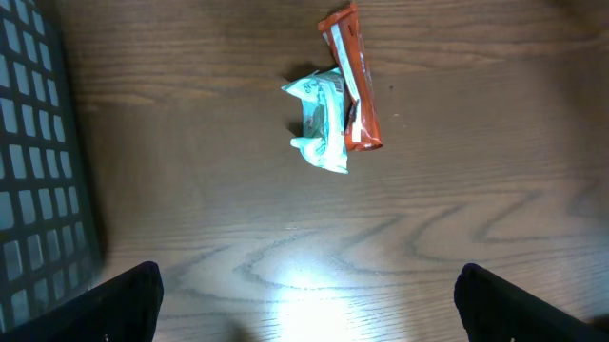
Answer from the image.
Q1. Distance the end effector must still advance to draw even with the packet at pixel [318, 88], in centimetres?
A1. About 27.1 cm

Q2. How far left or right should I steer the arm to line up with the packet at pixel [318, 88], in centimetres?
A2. 1.3 cm to the right

